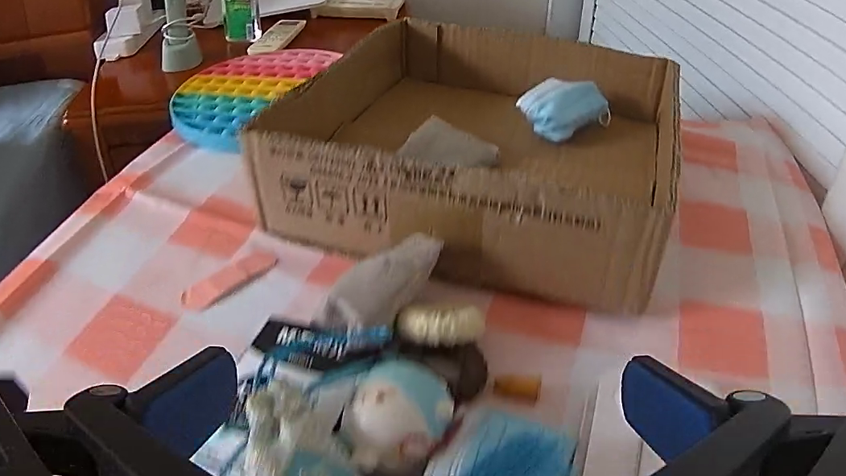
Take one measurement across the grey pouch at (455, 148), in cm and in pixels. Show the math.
Physical size ≈ 6.3 cm
Endpoints: (411, 134), (497, 163)
Size in the image = sqrt((497 - 411)^2 + (163 - 134)^2) = 91 px
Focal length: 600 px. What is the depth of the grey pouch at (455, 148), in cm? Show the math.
Distance from the camera = focal length * physical size / size in the image = 600 * 6.3 / 91 = 41.5 cm
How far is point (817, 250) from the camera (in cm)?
37.9
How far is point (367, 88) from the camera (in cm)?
50.2
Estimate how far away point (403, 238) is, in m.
0.351
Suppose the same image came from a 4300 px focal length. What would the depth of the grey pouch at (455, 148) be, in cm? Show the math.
Distance from the camera = focal length * physical size / size in the image = 4300 * 6.3 / 91 = 297.7 cm
